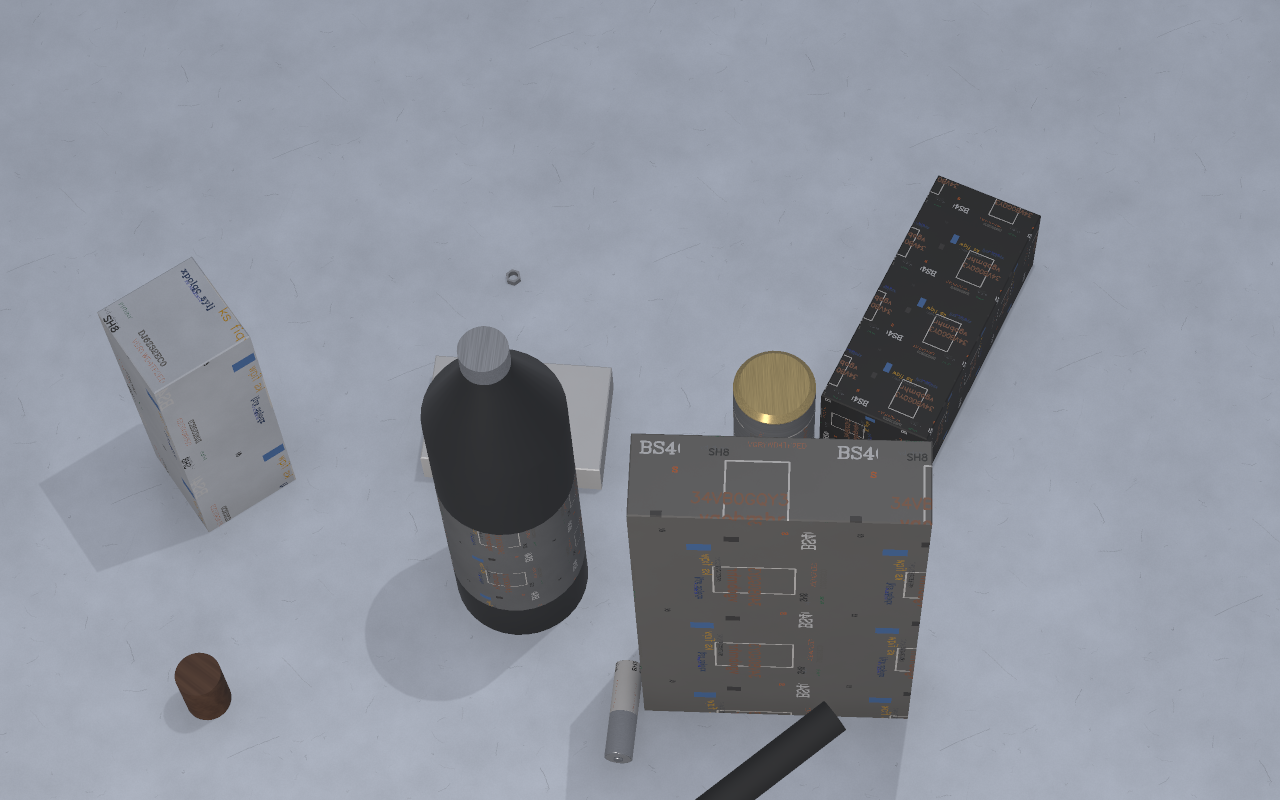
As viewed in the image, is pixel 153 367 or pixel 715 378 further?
pixel 715 378

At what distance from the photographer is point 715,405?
195.6 centimetres

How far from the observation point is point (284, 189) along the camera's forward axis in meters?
2.051

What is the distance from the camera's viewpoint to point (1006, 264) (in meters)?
1.922

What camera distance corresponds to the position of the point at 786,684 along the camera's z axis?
1801 millimetres

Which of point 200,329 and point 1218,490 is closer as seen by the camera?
point 200,329

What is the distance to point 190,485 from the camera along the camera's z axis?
6.102 ft

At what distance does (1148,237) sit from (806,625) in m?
0.462

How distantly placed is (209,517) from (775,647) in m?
0.411

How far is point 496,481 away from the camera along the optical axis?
5.509 feet

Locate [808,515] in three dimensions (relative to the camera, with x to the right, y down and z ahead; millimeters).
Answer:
(94, 64, 1589)

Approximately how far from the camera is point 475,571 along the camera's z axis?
5.929ft

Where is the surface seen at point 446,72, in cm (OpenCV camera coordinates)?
(-14.2, -24.1, 209.4)

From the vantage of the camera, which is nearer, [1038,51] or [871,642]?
[871,642]

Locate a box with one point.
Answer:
(778, 572)

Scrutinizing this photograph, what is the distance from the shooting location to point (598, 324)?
1.989 meters

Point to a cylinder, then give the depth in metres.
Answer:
[203,686], 1.826 metres

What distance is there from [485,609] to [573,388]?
0.172m

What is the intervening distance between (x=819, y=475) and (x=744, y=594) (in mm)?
115
